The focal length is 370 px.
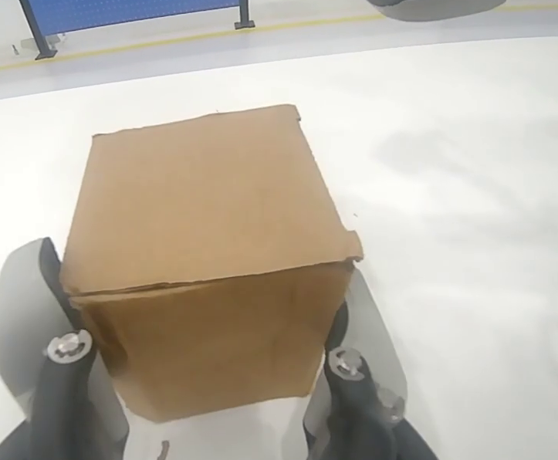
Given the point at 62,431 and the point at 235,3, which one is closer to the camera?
the point at 62,431

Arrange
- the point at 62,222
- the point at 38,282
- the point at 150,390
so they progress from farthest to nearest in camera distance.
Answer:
the point at 62,222 → the point at 150,390 → the point at 38,282

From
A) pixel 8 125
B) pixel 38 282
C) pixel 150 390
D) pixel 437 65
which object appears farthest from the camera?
pixel 437 65

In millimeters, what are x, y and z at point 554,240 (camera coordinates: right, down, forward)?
(147, 6, 220)

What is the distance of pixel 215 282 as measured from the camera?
9.0 cm

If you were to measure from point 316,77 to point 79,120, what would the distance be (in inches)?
9.09

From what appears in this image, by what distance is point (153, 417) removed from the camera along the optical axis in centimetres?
13.2

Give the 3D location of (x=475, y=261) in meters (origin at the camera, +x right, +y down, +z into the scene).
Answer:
(0.100, 0.017, 0.207)

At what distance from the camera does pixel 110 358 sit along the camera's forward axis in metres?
0.10

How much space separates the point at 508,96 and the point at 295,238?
1.097ft

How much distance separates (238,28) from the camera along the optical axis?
2.86 meters

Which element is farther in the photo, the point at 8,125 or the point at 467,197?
the point at 8,125

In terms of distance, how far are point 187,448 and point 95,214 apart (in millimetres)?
94

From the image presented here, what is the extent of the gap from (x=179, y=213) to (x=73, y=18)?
332.6 centimetres

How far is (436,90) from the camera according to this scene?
0.36 meters

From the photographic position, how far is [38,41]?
104.29 inches

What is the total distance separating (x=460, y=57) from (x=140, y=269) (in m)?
0.43

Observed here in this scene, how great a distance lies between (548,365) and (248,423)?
0.13 metres

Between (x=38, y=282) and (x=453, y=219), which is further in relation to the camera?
(x=453, y=219)

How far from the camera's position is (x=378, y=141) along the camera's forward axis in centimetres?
29.6

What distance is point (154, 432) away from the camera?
132mm

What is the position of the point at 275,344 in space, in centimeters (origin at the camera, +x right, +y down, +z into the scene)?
(-0.1, 3.6, 11.4)

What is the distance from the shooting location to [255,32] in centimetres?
277.3
